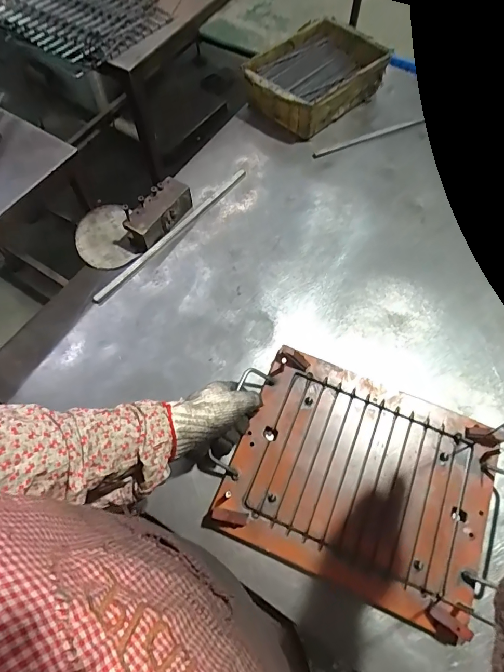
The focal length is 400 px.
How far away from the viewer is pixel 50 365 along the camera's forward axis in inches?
22.22

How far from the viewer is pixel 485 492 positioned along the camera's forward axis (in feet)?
1.61

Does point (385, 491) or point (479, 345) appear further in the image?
point (479, 345)

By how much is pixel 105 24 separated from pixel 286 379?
785 mm

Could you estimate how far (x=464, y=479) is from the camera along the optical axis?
49.8 cm

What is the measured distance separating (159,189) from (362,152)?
39.5cm

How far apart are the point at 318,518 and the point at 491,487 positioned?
0.22 metres

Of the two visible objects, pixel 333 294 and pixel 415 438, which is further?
pixel 333 294

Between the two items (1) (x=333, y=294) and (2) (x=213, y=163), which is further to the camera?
(2) (x=213, y=163)

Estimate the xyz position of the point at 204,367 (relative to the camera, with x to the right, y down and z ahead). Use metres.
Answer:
(-0.068, 0.045, 0.564)

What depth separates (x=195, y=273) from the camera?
63.8 cm

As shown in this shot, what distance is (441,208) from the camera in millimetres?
708

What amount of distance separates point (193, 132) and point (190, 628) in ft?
6.48

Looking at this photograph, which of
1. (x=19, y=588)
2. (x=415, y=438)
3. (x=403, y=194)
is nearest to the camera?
(x=19, y=588)

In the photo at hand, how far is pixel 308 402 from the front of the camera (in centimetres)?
53.2

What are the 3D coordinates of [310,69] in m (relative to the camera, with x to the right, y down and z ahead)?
(0.120, -0.543, 0.808)

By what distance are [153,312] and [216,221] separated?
0.677ft

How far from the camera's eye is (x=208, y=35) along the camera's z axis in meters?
2.04

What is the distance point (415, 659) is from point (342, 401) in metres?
0.29

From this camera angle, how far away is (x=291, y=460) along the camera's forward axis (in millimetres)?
505

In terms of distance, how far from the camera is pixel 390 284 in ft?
2.06

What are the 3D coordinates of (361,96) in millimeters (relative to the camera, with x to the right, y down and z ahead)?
(220, -482, 798)

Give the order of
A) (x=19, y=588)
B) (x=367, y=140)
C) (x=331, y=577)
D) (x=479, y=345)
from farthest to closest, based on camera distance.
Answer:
(x=367, y=140) → (x=479, y=345) → (x=331, y=577) → (x=19, y=588)
